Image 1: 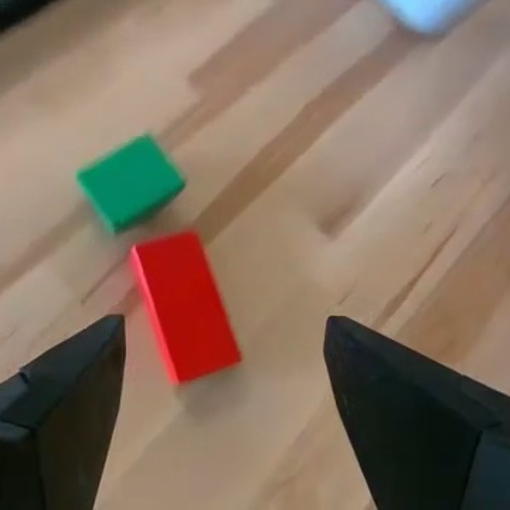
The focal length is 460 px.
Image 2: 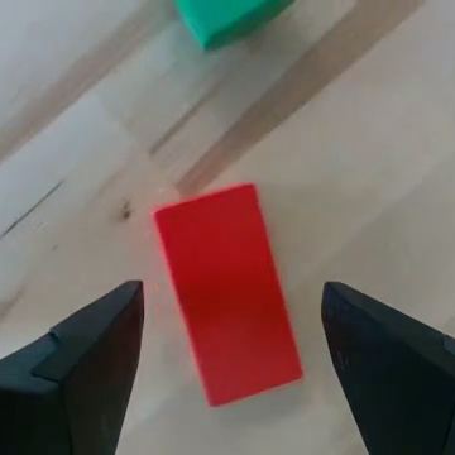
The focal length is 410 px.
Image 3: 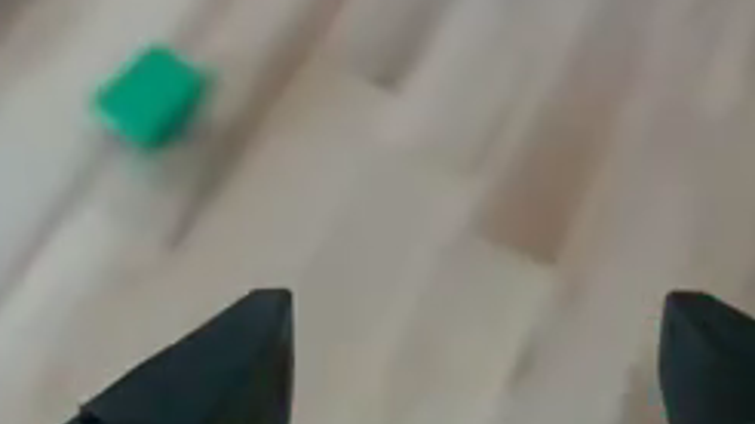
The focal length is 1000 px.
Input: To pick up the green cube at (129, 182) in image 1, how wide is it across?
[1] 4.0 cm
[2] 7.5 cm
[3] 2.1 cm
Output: [1] 4.0 cm
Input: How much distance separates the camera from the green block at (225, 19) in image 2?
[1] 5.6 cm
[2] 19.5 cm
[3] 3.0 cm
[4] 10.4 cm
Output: [4] 10.4 cm
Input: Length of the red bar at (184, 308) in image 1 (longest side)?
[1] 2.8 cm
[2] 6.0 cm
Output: [2] 6.0 cm
